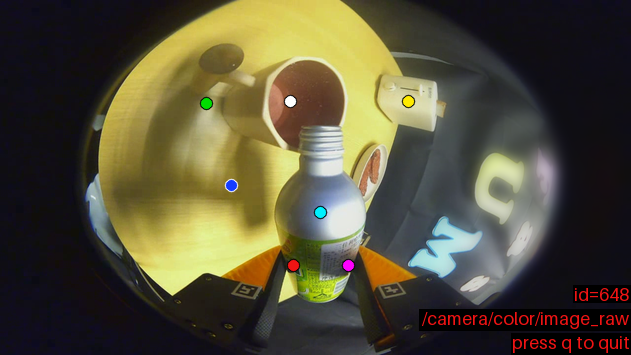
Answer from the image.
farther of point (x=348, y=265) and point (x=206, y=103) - point (x=206, y=103)
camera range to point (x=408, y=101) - 11.9 inches
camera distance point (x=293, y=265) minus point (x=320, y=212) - 0.9 inches
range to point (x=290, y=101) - 7.5 inches
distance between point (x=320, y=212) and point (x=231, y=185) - 6.9 inches
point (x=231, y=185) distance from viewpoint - 8.2 inches
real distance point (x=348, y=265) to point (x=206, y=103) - 9.8 inches
